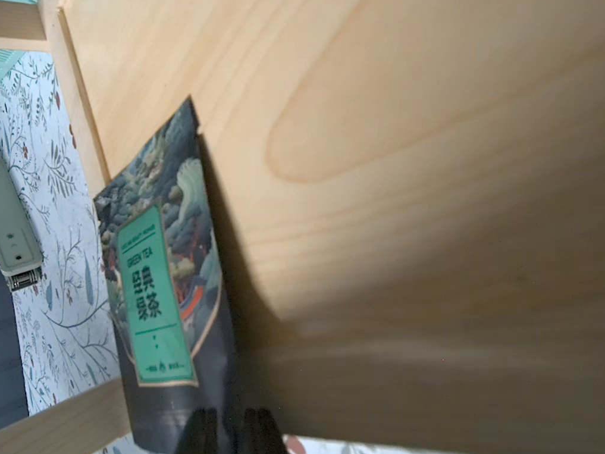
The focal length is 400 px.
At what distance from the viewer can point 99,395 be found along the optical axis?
5.50 inches

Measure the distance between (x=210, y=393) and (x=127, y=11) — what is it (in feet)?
0.360

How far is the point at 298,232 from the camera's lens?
0.086 m

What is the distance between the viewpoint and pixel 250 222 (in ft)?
0.313

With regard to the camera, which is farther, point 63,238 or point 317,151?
point 63,238

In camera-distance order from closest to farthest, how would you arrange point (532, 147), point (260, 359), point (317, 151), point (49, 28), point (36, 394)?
point (532, 147), point (317, 151), point (260, 359), point (49, 28), point (36, 394)

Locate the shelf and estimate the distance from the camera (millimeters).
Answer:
(482, 98), 59 millimeters

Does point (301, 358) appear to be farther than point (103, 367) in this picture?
No

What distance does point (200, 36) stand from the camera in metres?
0.096

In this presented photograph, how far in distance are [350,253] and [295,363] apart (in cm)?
2.9

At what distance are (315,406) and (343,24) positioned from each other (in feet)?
0.234

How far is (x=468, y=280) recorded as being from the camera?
0.211 feet

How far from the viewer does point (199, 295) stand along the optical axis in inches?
3.92

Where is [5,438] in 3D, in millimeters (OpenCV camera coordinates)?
(-95, 63, 117)

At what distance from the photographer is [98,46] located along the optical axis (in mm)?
135

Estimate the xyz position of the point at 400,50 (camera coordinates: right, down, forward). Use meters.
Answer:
(0.015, -0.026, 0.065)

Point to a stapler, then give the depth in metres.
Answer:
[0,222], 0.318 metres

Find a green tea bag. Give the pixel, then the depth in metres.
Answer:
[157, 285], 0.112 metres

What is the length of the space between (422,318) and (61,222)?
0.273 metres

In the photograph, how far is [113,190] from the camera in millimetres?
131
